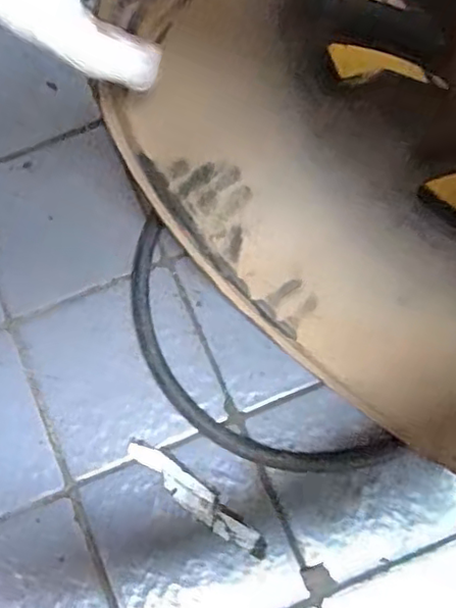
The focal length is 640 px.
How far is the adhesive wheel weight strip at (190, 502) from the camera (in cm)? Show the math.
Opposite edges: (130, 442), (265, 555)
Actual size: about 15.1 cm
Size in pixels = sqrt((265 - 130)^2 + (555 - 442)^2) = 176 px
Distance from the camera = focal length * actual size / size in pixels = 640 * 15.1 / 176 = 54.9 cm
